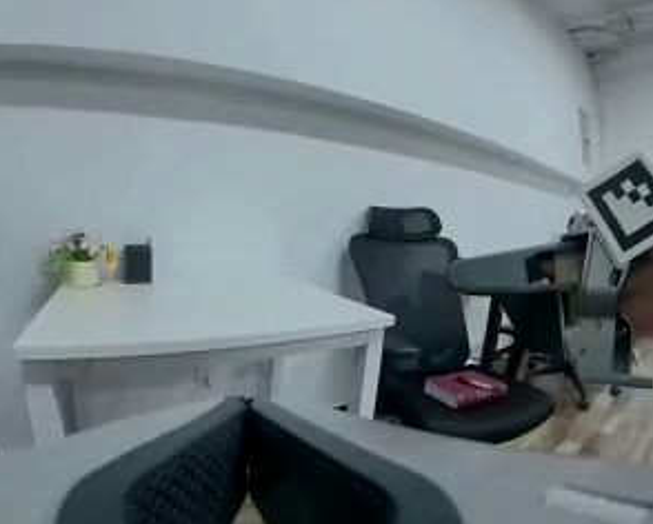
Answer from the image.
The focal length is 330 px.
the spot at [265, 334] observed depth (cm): 64.5
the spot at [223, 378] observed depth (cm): 124.3
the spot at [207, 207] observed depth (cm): 112.6
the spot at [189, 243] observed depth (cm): 110.5
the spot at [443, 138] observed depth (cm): 185.3
